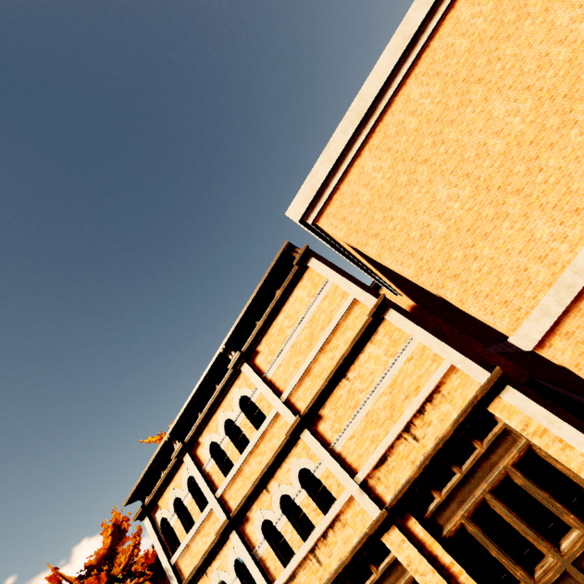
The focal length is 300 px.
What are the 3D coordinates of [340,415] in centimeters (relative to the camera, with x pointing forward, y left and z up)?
(789, -128, -327)

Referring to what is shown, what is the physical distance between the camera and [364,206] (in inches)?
339

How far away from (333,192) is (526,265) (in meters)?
5.35

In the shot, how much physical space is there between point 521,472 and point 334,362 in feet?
14.6

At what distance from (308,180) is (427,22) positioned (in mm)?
5458

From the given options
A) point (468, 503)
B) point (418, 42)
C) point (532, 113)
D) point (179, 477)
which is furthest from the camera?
point (179, 477)

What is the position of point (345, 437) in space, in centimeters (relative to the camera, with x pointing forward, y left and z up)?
(770, -140, -377)

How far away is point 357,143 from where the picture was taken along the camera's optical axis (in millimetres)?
8972

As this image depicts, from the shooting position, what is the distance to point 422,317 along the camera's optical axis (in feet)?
69.8

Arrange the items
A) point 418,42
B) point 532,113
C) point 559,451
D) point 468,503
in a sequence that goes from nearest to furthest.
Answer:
point 559,451 → point 468,503 → point 532,113 → point 418,42

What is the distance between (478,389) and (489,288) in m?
2.25

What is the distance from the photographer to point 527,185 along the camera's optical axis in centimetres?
667

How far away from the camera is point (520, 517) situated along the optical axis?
5.89 meters

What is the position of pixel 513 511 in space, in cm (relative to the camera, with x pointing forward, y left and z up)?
(596, -444, -440)

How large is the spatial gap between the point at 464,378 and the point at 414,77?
27.4ft

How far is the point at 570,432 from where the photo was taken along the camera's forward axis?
5.49 metres

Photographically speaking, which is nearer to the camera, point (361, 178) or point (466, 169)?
point (466, 169)

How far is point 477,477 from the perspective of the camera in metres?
6.37

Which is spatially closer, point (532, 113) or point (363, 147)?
point (532, 113)

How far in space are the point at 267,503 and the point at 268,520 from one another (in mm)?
559

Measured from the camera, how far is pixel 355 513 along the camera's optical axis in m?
7.28

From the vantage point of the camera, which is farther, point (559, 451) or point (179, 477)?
point (179, 477)

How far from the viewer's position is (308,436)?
26.5ft
